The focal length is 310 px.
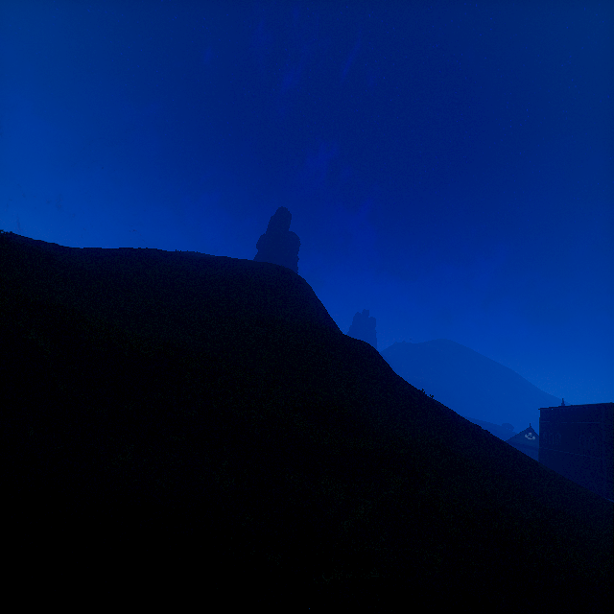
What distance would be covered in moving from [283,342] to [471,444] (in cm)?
1844

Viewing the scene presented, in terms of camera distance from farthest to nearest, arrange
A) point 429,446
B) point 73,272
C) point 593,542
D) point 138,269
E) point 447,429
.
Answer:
point 138,269 > point 447,429 > point 73,272 > point 429,446 > point 593,542

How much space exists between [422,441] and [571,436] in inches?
1403

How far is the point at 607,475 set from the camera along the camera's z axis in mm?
34688

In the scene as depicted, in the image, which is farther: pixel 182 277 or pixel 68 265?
pixel 182 277

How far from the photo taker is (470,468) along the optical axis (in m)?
21.0

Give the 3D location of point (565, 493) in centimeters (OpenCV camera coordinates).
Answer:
(2004, 1446, 2380)

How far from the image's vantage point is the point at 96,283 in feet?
77.5

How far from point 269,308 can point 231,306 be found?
249 inches

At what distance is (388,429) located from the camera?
21.1m

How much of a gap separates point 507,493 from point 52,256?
1405 inches

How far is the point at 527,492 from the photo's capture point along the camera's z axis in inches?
861

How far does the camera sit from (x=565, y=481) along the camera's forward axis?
26.4 metres

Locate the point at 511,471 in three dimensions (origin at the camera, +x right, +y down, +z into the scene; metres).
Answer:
(16.42, 13.19, 24.61)

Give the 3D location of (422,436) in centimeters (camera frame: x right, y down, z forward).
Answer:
(851, 957, 2261)

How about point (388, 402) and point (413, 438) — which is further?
point (388, 402)

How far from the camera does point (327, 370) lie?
77.2ft

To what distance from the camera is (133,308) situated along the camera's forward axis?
23.1 m

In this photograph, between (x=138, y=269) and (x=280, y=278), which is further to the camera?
(x=280, y=278)

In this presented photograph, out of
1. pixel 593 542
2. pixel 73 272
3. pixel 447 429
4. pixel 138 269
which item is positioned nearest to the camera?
pixel 593 542

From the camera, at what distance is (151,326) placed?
20.6 m

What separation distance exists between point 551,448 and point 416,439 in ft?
132

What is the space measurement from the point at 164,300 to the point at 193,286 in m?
5.06
